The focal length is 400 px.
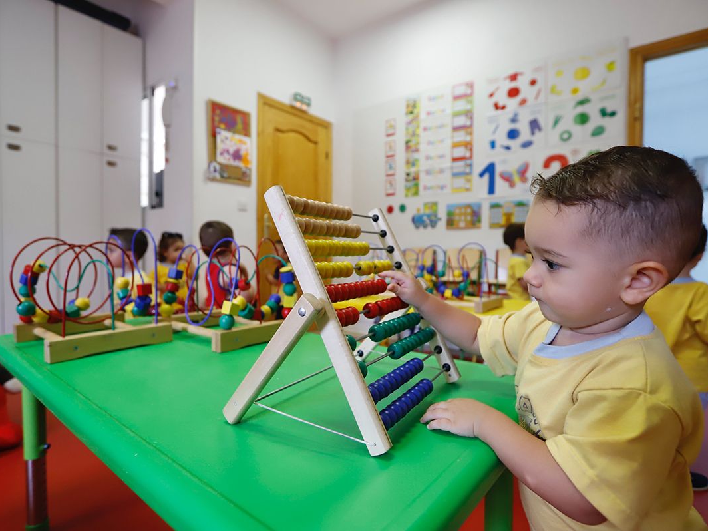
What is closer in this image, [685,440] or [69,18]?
[685,440]

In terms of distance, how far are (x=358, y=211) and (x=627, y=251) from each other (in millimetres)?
4026

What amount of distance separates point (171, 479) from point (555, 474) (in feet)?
1.46

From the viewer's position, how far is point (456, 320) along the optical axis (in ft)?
2.68

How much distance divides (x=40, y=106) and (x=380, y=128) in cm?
298

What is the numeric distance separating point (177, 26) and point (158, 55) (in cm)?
40

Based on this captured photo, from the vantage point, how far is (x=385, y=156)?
419 cm

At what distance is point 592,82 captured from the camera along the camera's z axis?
3.02m

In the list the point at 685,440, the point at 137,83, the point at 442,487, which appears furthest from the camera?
the point at 137,83

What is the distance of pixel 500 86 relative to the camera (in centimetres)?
346

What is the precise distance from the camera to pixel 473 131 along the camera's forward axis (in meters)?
3.61

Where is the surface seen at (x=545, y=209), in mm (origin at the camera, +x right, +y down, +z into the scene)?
(269, -78, 569)

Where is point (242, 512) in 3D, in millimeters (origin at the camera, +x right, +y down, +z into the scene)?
(-111, 246, 398)

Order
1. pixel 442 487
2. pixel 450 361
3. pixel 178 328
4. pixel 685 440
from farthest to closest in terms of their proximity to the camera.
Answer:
pixel 178 328 > pixel 450 361 > pixel 685 440 > pixel 442 487

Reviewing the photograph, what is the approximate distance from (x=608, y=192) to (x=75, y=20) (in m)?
4.34

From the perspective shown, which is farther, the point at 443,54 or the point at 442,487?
the point at 443,54

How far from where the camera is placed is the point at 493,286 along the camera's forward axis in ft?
10.6

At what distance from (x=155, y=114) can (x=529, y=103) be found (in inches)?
129

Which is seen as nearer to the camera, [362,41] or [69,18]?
[69,18]

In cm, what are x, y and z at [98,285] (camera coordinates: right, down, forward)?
(-224, 17, 349)

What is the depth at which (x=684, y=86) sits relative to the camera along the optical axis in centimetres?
500

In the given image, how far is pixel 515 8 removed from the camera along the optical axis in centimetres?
337

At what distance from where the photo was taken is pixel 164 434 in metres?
0.56
